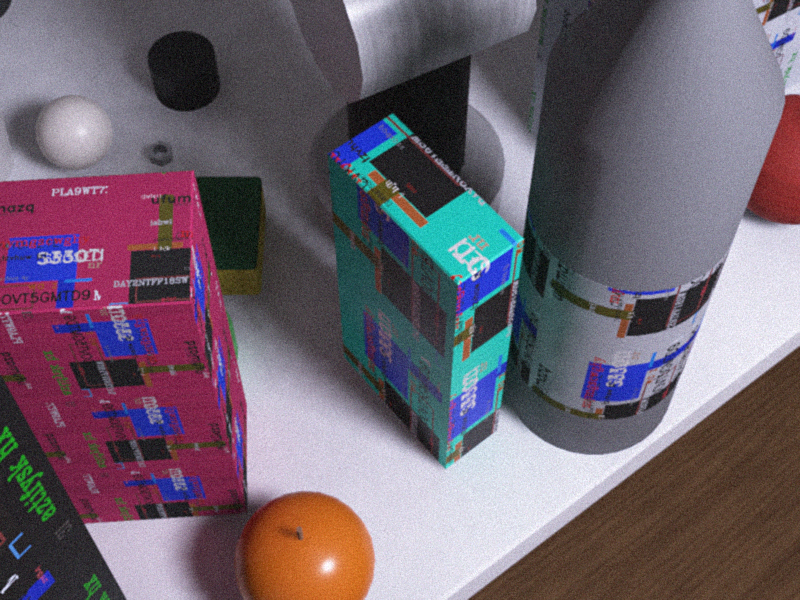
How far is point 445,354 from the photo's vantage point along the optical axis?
54.7 cm

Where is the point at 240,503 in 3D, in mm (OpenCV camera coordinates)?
(-77, 99, 616)

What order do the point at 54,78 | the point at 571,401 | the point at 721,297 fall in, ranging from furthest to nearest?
the point at 54,78, the point at 721,297, the point at 571,401

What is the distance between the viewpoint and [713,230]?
0.49 meters

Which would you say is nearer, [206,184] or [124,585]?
[124,585]

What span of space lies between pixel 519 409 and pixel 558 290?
12.7cm

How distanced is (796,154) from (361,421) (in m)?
0.27

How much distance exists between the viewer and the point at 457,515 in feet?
2.06

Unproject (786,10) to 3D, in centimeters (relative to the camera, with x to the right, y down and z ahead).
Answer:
(21.2, -15.9, 69.7)

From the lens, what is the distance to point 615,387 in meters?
0.58

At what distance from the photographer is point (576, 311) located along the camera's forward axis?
0.54 metres

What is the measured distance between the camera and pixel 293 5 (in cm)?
61.4

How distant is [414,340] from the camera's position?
56.9cm

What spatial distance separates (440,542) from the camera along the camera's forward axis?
0.62 metres

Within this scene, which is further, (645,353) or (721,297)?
(721,297)

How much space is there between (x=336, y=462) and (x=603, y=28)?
0.29 metres

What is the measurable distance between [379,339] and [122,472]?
0.441 feet
